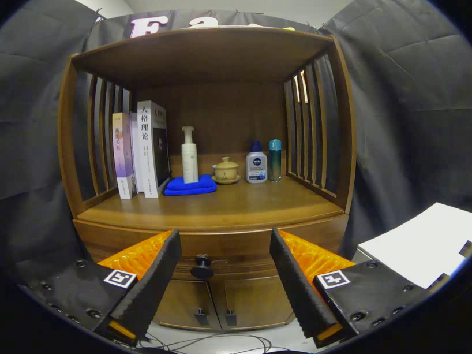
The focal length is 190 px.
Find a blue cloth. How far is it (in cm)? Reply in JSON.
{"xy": [204, 186], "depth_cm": 46.1}
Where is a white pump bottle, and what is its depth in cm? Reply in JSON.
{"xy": [188, 151], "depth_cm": 50.1}
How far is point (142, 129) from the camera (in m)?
0.400
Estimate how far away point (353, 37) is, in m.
0.842
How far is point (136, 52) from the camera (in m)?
0.291
